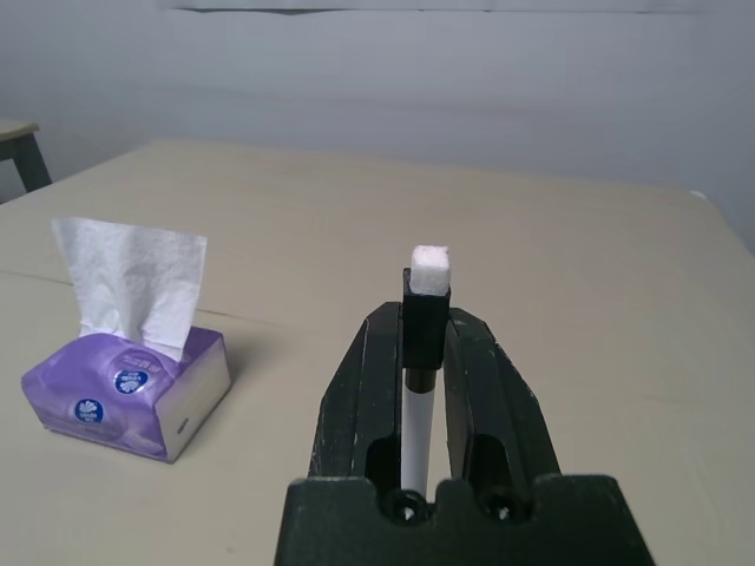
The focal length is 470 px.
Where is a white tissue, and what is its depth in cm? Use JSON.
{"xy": [135, 274], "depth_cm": 35.8}
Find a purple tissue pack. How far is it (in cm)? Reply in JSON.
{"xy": [106, 389], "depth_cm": 34.5}
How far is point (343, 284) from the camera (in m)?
0.59
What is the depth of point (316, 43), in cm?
129.1
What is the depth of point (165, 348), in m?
0.37
